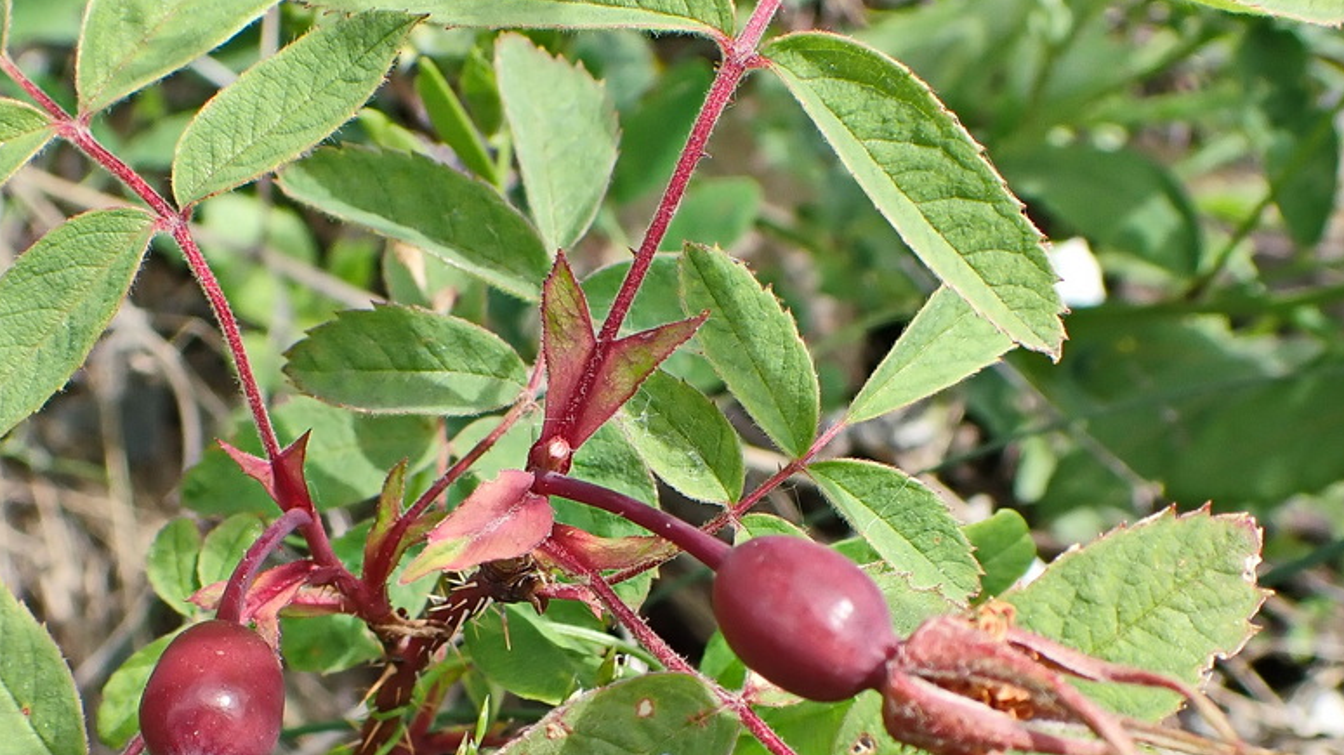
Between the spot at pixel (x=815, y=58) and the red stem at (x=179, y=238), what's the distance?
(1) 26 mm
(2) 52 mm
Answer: 2
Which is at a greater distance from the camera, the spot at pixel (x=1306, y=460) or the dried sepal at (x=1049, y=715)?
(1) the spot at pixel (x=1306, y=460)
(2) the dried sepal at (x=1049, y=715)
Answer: 1
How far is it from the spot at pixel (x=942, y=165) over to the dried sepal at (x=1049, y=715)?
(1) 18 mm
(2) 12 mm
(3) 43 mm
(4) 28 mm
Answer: 3
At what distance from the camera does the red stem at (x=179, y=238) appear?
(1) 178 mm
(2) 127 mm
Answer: 1
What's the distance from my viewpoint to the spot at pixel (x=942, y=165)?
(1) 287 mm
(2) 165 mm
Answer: 2
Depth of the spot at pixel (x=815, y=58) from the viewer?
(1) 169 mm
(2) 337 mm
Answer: 1
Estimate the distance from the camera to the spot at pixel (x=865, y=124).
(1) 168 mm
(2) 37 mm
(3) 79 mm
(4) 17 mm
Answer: 1
